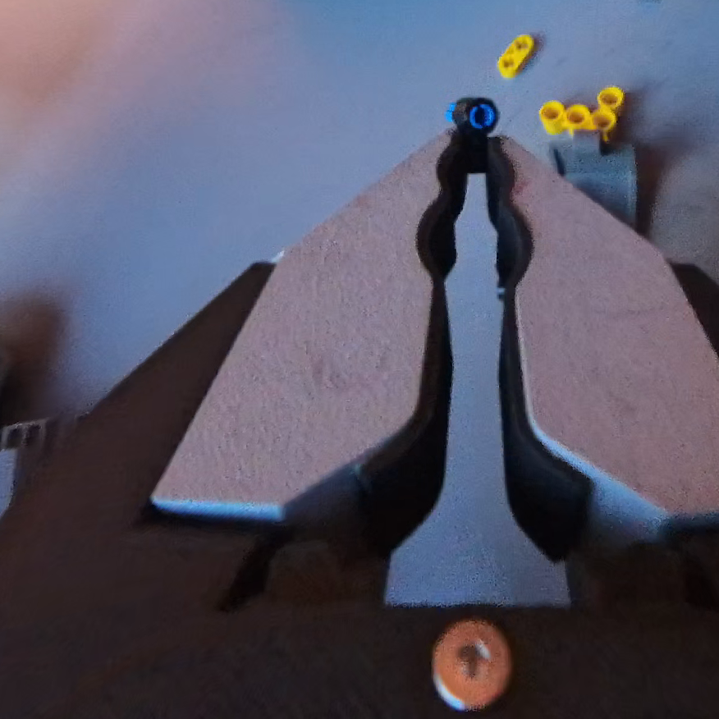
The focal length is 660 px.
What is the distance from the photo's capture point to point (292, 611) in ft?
0.200

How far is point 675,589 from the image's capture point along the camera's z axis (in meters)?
0.060

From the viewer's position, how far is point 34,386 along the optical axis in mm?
256

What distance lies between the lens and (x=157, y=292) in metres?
0.242

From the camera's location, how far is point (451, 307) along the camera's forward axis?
19.6 centimetres

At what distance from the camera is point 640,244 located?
9.2 centimetres

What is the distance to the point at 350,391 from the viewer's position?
80 millimetres

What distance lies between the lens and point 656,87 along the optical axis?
17.7 centimetres
